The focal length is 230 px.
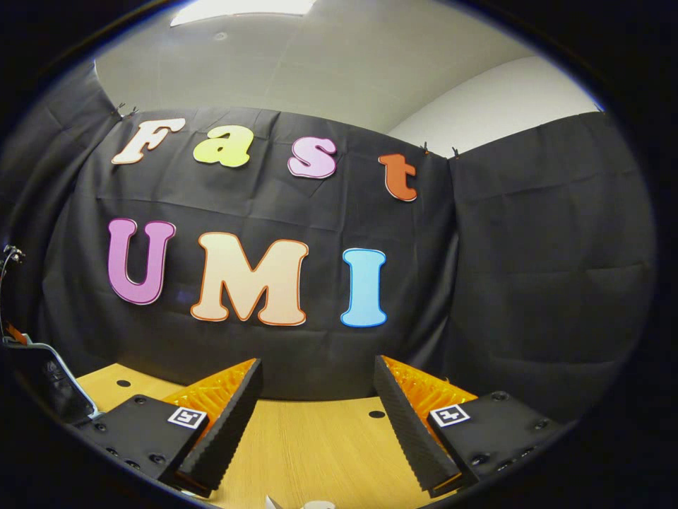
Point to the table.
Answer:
(306, 445)

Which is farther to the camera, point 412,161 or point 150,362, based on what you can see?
point 412,161

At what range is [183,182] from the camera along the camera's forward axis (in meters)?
0.618

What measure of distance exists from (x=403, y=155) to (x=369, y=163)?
0.260 m

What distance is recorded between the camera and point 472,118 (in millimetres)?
1253

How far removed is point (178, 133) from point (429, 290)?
1.330 meters

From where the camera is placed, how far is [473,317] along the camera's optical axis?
83.1 centimetres

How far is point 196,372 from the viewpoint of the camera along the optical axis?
1.726 feet

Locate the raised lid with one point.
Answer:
(45,375)

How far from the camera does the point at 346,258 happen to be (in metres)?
0.776

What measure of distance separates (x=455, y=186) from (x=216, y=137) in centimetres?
121.7

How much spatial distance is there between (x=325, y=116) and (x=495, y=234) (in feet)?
7.470

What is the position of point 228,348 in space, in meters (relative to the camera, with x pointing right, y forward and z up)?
(-0.336, 0.580, -0.328)

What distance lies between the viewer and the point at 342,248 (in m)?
0.784

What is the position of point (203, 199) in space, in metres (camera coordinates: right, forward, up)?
(-0.450, 0.636, 0.216)

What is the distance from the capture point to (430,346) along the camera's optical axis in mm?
863

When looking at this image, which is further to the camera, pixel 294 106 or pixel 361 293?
pixel 294 106

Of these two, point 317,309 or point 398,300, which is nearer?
point 317,309

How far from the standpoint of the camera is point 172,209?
587 millimetres
